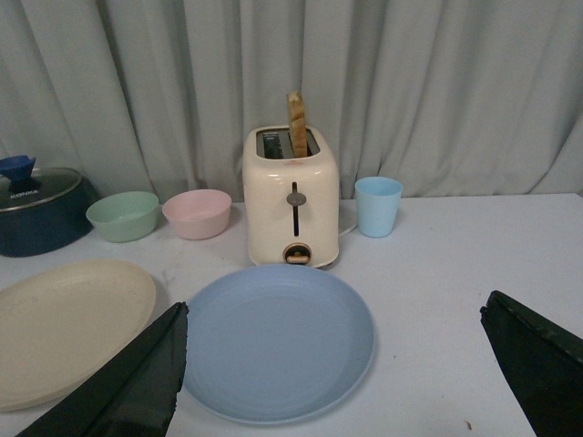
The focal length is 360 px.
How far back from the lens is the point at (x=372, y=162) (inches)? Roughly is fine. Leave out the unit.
26

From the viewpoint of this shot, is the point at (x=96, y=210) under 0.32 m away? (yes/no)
No

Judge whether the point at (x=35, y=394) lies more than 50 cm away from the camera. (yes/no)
No

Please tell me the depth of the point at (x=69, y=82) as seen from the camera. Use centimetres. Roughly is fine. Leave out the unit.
57

